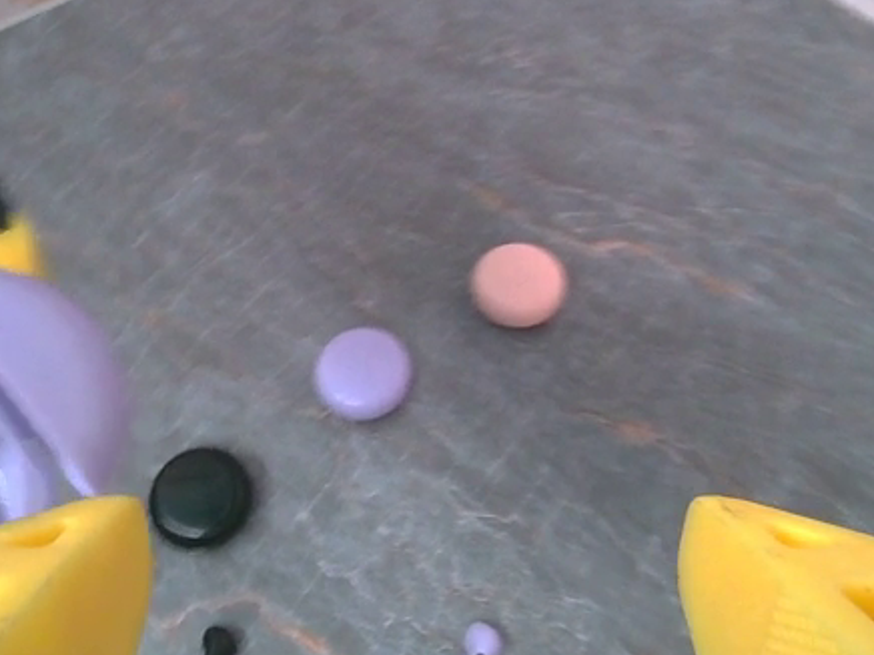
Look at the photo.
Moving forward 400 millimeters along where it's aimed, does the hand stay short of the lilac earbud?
No.
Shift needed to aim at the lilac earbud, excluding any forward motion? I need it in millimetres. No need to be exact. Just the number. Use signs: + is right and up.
(29, -223)
